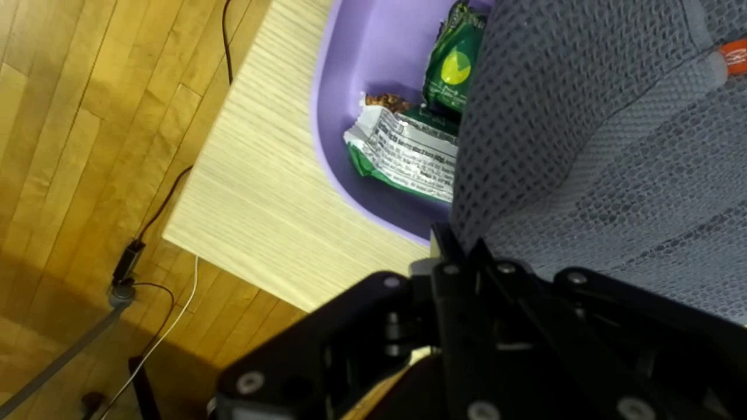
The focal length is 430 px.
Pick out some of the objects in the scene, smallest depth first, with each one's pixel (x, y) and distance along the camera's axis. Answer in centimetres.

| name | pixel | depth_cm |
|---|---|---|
| green snack package | [453, 59] | 18.8 |
| green snack package | [394, 141] | 20.6 |
| purple plastic bin | [372, 46] | 21.1 |

